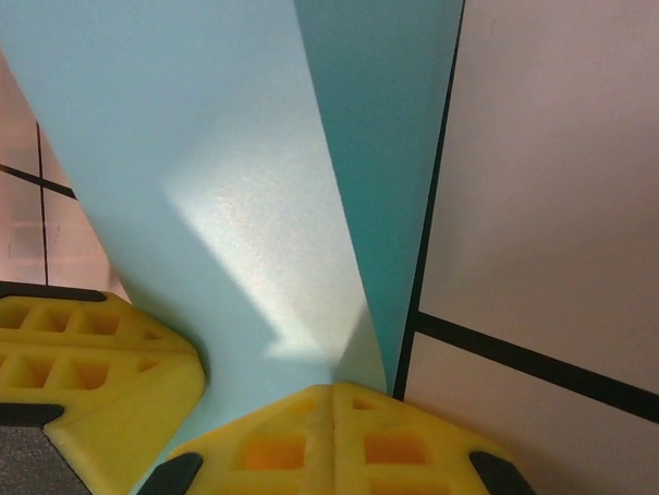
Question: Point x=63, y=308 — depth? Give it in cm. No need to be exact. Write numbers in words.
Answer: twelve centimetres

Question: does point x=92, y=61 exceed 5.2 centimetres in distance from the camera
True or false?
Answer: true

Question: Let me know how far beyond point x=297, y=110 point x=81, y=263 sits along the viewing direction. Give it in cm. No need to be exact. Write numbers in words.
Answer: twelve centimetres

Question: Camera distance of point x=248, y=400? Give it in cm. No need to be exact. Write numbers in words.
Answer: twelve centimetres

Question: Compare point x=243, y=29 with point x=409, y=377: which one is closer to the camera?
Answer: point x=243, y=29

